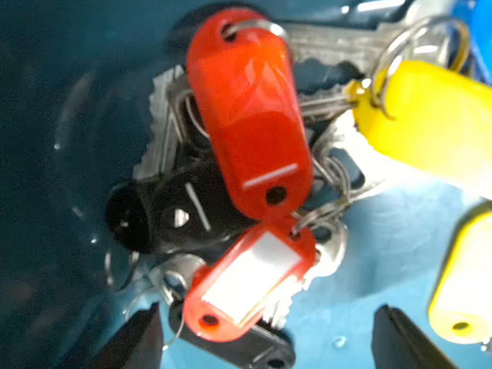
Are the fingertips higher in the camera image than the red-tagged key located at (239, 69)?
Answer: no
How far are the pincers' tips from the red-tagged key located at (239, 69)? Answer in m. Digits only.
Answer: 0.072
